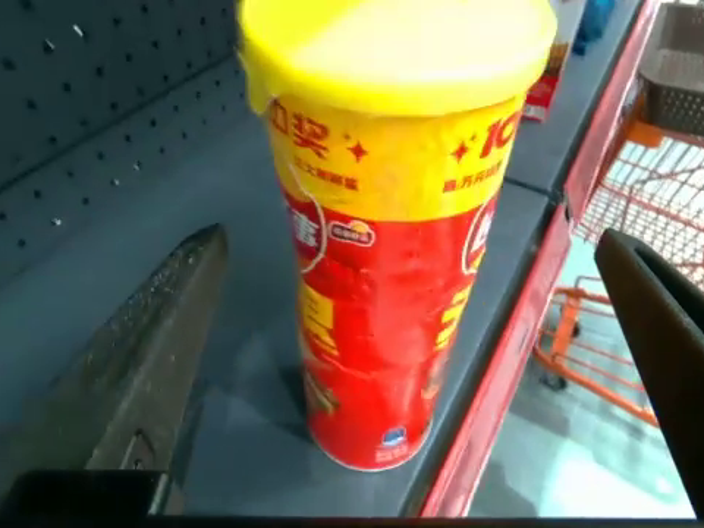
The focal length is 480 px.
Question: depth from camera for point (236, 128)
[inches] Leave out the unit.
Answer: 17.4

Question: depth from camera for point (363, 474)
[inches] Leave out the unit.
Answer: 9.1

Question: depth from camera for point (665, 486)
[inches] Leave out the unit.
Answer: 43.9

